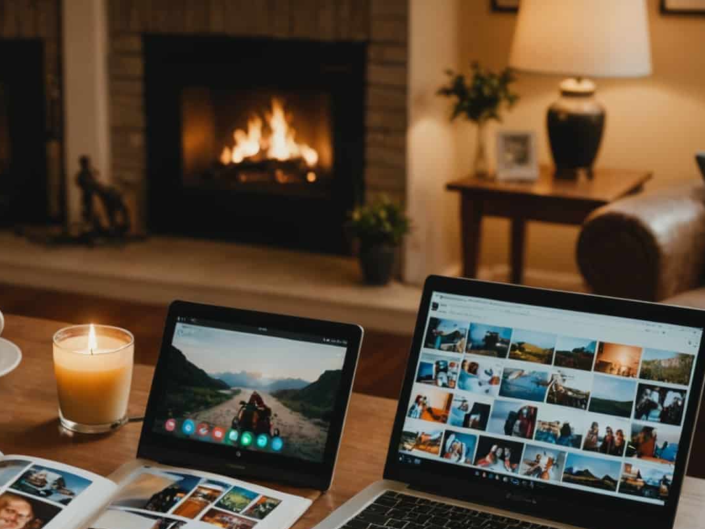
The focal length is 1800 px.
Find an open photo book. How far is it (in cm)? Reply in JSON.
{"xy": [60, 514], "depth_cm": 180.9}
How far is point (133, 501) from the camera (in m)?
1.827
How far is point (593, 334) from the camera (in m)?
1.823
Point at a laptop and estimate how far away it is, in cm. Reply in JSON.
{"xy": [512, 476], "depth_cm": 183.0}
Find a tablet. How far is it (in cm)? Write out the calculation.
Position in the image: (250, 394)
Endpoints: (149, 396), (348, 394)
Size in pixels = sqrt((348 - 149)**2 + (396 - 394)**2) = 199 px
True size ~ 21.5 cm
Distance = focal length * true size / size in pixels = 1800 * 21.5 / 199 = 194.5 cm
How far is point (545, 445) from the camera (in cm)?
182.4
